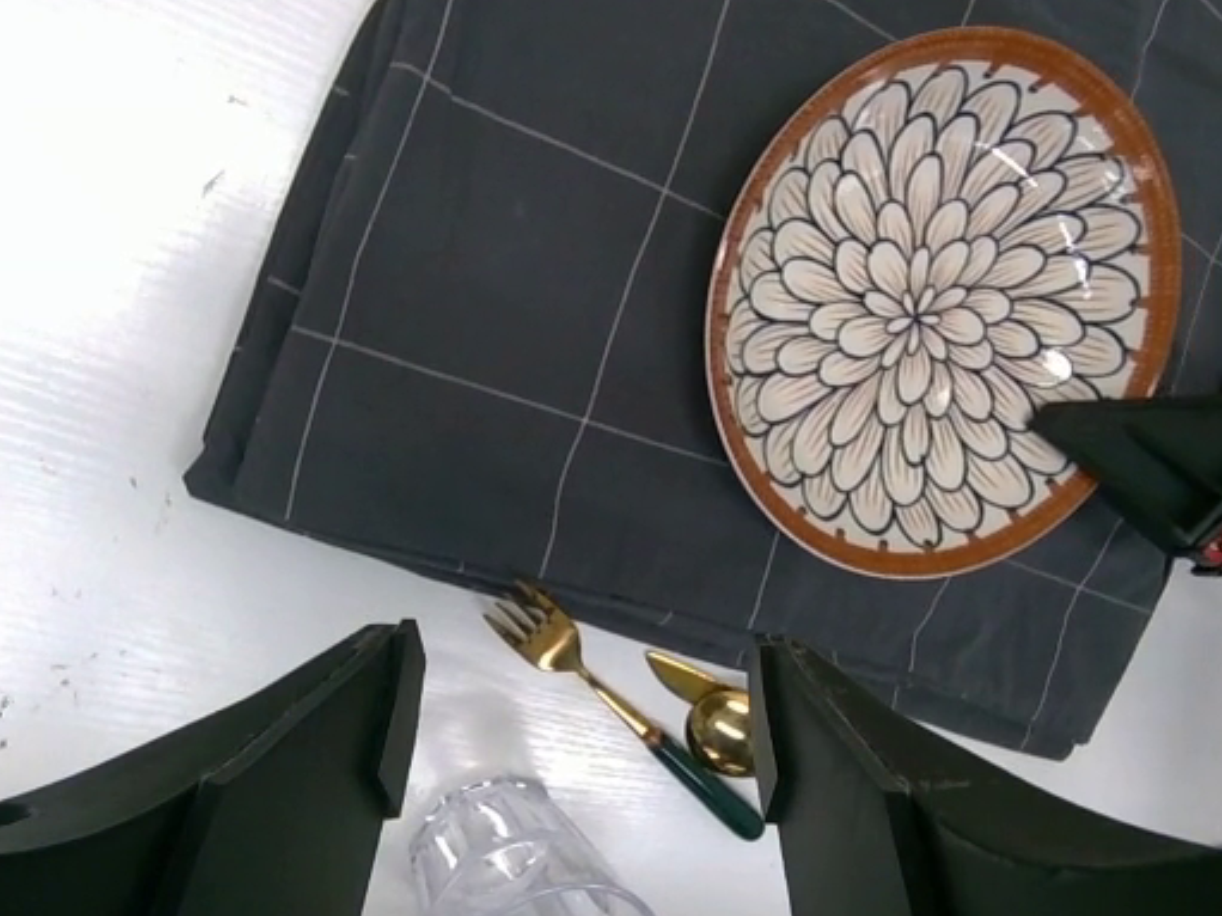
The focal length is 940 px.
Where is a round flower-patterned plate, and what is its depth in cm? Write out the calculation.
Pixel: (948, 257)
Opposite edges: (795, 537), (1085, 61)
Span in the image = sqrt((1085 - 795)**2 + (537 - 61)**2) = 557 px
True span ~ 21.0 cm
Distance from the camera = focal length * true span / span in the image = 940 * 21.0 / 557 = 35.4 cm
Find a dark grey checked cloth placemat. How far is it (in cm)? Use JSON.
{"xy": [465, 395], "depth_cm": 33.2}
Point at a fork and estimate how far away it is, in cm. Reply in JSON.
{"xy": [529, 620], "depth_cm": 36.9}
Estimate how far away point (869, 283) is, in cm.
37.6
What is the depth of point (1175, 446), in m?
0.373
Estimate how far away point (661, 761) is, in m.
0.410
